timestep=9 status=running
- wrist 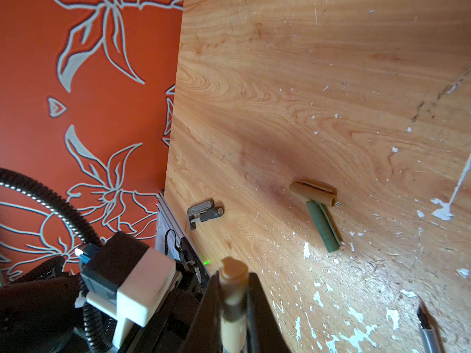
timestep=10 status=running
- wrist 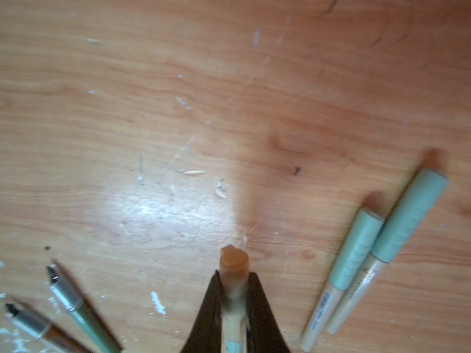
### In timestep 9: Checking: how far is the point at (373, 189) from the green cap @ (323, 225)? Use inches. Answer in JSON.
{"result_in": 2.5}

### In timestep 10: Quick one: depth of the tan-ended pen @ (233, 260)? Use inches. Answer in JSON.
{"result_in": 3.2}

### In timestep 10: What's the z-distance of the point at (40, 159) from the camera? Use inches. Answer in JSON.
{"result_in": 5.0}

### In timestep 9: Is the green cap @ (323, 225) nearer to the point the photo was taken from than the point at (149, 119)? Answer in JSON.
{"result": true}

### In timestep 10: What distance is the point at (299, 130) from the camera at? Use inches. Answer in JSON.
{"result_in": 4.2}

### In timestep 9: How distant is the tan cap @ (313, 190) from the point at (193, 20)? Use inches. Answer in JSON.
{"result_in": 17.0}

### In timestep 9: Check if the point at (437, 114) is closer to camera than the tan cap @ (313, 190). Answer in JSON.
{"result": true}

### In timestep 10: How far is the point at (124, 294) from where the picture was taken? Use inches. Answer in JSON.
{"result_in": 6.9}

